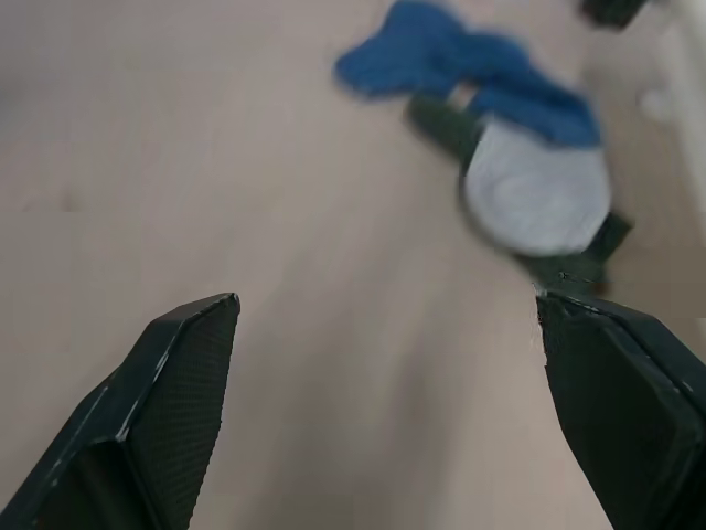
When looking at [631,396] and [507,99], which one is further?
[507,99]

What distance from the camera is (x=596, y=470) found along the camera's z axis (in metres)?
0.072

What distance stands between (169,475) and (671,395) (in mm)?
72

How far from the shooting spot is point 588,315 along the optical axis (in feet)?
0.251

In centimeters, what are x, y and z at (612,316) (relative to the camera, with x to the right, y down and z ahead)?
(4.6, 0.9, 7.4)

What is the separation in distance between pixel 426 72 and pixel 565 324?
11.56 inches

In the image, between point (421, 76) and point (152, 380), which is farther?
point (421, 76)

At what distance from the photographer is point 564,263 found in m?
0.235

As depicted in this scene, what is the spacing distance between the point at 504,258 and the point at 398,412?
117 millimetres

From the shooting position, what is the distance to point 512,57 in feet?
1.040

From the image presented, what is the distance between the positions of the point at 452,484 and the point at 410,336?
65 mm

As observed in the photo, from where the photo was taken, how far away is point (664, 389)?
0.197 feet

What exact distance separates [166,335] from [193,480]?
25 mm

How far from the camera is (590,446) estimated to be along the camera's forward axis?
74 millimetres

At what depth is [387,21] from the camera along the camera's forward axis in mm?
369

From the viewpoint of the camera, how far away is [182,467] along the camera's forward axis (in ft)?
0.223

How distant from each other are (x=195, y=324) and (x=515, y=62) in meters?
0.325

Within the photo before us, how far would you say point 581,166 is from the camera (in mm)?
256

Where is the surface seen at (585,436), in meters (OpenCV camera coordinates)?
(0.042, 0.030, 0.076)

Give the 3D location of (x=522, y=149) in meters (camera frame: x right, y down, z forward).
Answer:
(0.106, -0.070, 0.262)

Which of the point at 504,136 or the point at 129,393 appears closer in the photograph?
the point at 129,393
